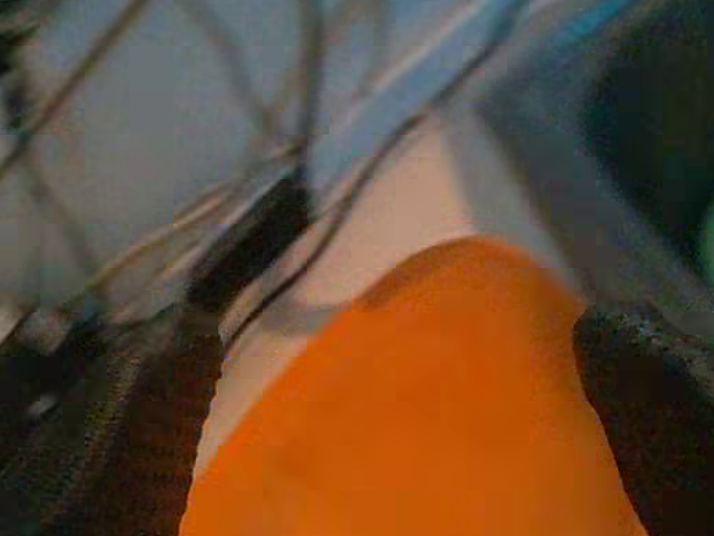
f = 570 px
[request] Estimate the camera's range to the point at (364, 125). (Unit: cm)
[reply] Around 45.0 centimeters.
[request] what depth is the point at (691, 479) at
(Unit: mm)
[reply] I'd say 69 millimeters.
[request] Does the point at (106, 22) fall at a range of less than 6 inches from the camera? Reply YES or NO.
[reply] NO
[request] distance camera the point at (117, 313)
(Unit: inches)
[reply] Close to 21.8 inches.
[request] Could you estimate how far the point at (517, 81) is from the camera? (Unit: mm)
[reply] Roughly 367 millimeters.
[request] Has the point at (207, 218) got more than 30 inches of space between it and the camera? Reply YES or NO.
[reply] NO
